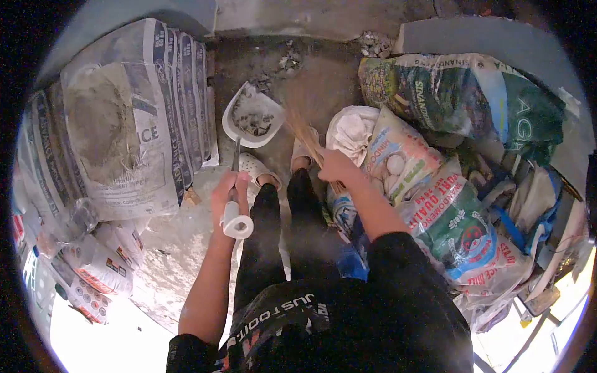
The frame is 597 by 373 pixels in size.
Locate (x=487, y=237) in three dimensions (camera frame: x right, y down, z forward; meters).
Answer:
(0.591, 0.150, 0.364)

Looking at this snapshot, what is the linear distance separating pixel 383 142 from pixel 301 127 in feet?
1.377

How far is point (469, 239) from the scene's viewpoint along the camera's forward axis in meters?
0.399

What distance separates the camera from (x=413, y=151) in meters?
0.590

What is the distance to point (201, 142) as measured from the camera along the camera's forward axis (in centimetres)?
68.3

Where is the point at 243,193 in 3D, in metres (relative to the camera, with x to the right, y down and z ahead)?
(-0.098, 0.011, 0.332)

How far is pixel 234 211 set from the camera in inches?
11.22

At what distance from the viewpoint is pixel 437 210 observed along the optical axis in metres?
0.466

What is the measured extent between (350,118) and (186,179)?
649mm

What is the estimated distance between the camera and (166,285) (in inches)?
62.19

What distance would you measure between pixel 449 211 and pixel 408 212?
0.187 metres

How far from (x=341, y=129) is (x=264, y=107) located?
387 mm

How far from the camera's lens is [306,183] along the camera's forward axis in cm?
94.5

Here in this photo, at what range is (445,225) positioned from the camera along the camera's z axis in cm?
45.4

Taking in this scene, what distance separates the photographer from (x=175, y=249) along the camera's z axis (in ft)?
4.150

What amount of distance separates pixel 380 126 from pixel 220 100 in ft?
2.451

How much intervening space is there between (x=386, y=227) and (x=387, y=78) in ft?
2.023

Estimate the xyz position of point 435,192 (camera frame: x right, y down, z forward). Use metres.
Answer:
(0.412, 0.012, 0.471)
